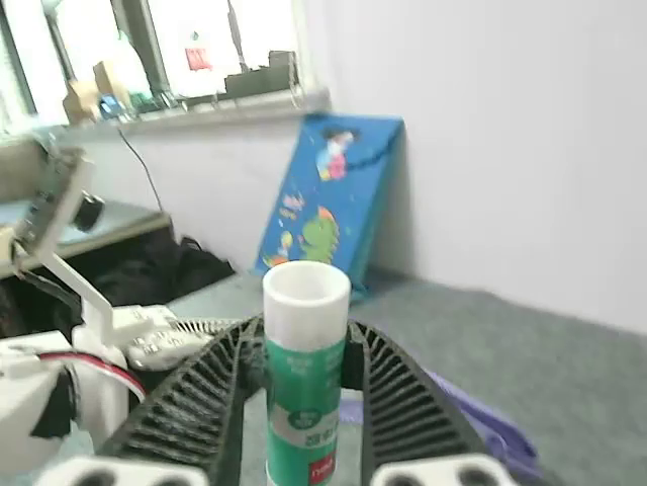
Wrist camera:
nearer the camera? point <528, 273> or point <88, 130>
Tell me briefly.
Point <528, 273> sits closer.
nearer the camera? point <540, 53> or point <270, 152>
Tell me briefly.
Point <540, 53> sits closer.
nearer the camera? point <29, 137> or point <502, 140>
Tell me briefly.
Point <502, 140> sits closer.
